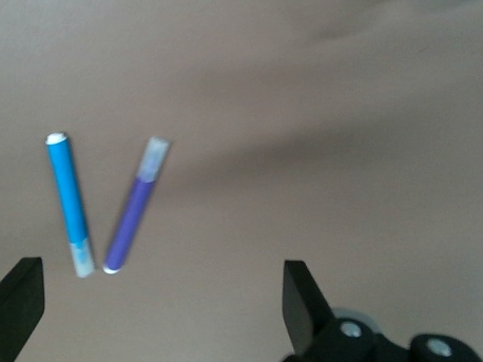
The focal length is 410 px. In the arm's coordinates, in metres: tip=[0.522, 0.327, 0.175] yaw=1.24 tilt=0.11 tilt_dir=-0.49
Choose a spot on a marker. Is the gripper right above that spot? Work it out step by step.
Marker: pixel (157, 146)
Spot straight below the gripper: (183, 142)
Error right in the picture ≈ -0.021 m
Error up in the picture ≈ -0.001 m
Picture right, in the arm's axes = (cos(yaw), sin(yaw)) = (cos(1.24), sin(1.24)) = (0.325, 0.946)
Picture up, in the arm's axes = (-sin(yaw), cos(yaw)) = (-0.946, 0.325)
Move = error right × picture right + error up × picture up = -0.021 × (0.325, 0.946) + (-0.001) × (-0.946, 0.325) = (-0.006, -0.020) m
New position = tip + move = (0.522, 0.327) + (-0.006, -0.020) = (0.516, 0.307) m
Distance to move = √((-0.006)² + (-0.020)²) = 0.021 m
Lined up (within 0.02 m)? 0.021 ≥ 0.02, so no
